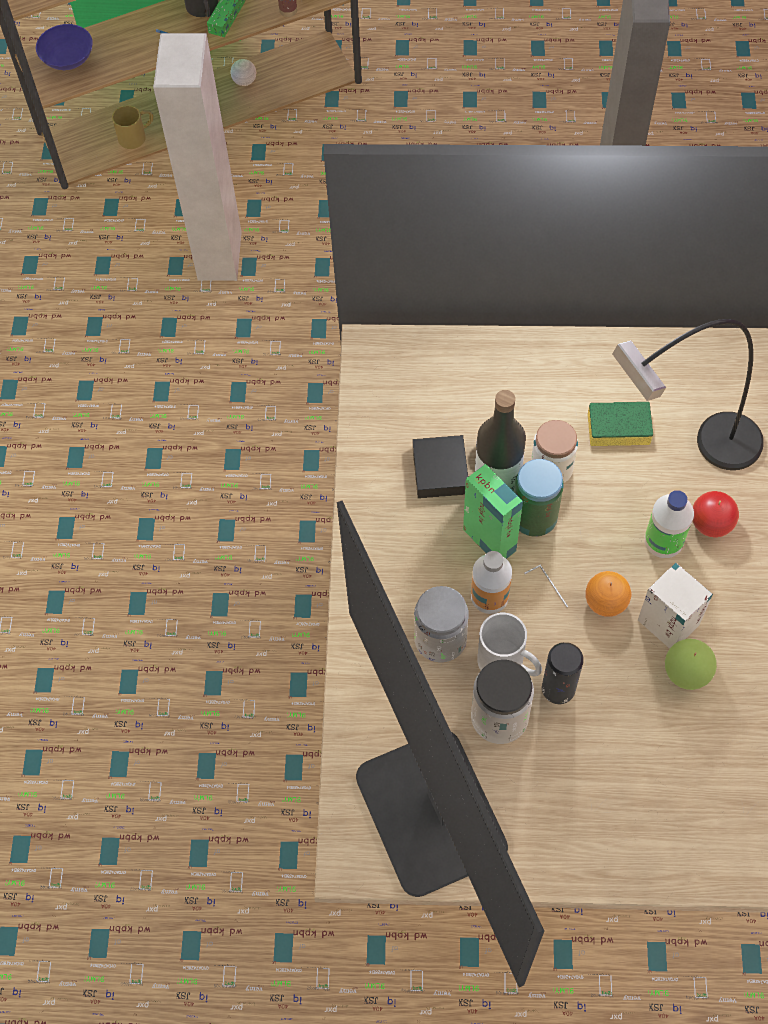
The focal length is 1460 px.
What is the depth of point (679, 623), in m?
2.216
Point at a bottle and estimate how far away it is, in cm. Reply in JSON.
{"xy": [669, 525], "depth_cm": 228.5}
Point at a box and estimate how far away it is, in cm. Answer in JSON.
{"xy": [674, 606], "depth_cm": 220.6}
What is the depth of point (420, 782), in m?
2.208
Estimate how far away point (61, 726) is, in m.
3.214
